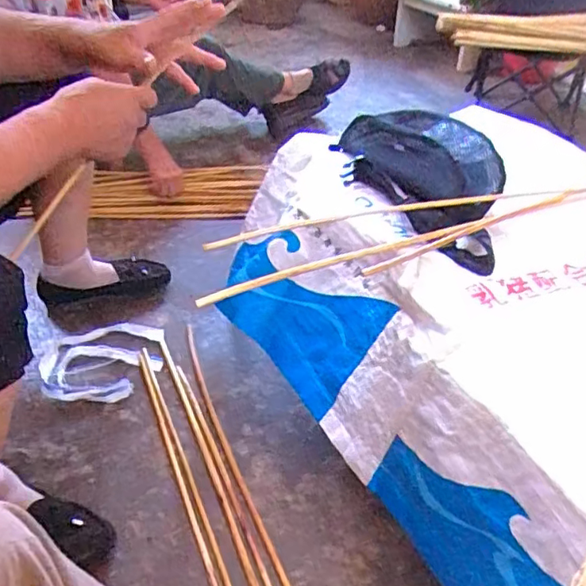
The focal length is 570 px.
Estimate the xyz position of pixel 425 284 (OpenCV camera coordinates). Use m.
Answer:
(0.149, -0.009, 0.640)

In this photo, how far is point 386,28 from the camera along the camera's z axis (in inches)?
85.82

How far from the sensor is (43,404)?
34.88 inches

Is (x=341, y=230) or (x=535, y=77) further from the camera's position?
(x=535, y=77)

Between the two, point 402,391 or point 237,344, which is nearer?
point 402,391

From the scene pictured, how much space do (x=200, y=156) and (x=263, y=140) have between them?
0.197 metres

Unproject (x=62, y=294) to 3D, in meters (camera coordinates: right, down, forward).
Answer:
(-0.423, 0.002, 1.042)

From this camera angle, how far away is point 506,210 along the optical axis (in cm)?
72.5

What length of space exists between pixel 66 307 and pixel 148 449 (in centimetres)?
36.9

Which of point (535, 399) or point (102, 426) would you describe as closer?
point (535, 399)

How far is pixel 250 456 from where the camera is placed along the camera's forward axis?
823 mm

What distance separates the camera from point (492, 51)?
146.5 cm

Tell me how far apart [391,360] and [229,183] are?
0.836m

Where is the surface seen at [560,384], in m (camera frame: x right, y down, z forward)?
(0.251, 0.086, 0.531)

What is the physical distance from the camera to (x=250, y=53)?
2146 millimetres

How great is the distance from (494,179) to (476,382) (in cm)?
32.5

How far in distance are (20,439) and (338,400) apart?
18.99 inches

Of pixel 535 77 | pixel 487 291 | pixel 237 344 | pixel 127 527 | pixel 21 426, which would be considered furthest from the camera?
pixel 535 77

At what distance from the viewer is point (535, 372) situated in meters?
0.543

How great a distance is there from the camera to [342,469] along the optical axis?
791mm

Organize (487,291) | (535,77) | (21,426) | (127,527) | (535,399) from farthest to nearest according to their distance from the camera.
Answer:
(535,77) → (21,426) → (127,527) → (487,291) → (535,399)

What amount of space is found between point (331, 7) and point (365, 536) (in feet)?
6.871

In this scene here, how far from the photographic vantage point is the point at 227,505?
765 millimetres
